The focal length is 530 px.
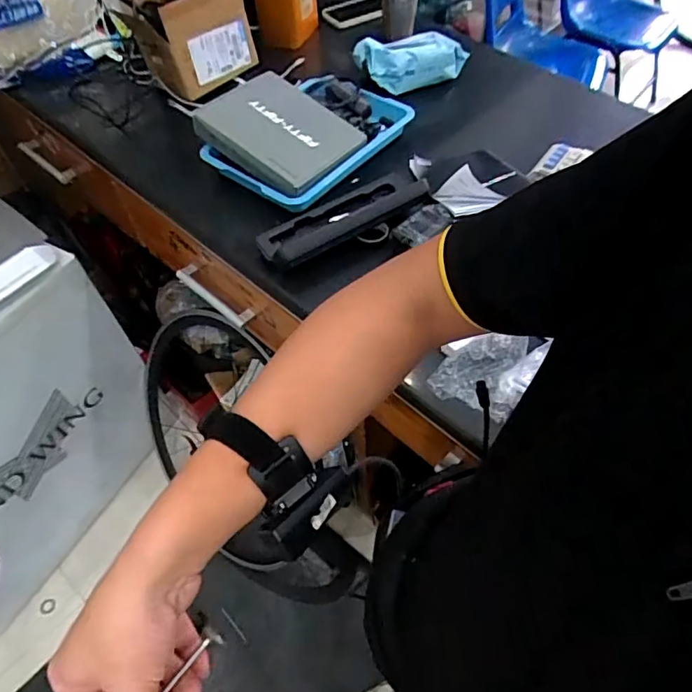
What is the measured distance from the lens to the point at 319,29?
1.276m

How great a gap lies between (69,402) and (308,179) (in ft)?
2.697

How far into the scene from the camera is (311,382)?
348mm

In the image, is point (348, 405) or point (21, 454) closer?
point (348, 405)

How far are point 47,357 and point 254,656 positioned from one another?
80.5 centimetres

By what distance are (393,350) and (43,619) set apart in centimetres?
142.4

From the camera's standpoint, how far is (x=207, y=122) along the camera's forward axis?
34.34 inches

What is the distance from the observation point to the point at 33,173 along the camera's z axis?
1500 mm

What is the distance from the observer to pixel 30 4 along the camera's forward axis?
1.142 meters

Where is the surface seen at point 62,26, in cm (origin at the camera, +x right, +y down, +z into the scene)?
(-59.2, -67.1, 118.0)

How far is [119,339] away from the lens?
1.340 m

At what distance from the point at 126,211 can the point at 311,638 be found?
1.037 m

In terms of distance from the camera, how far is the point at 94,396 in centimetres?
133.3

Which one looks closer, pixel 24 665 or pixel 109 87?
pixel 109 87

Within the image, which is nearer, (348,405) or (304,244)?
(348,405)

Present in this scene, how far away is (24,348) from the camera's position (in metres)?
1.106

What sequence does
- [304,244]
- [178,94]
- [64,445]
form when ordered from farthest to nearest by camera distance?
[64,445] > [178,94] > [304,244]

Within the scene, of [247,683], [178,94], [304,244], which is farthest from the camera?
[247,683]

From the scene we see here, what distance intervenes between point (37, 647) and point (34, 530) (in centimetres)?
29.1

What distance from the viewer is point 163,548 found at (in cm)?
31.2

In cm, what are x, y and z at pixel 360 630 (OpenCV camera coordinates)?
(3.7, 69.1, 128.2)

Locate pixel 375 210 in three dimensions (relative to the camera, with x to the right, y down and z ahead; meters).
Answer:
(0.045, -0.201, 0.787)

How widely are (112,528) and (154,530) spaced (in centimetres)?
136.9
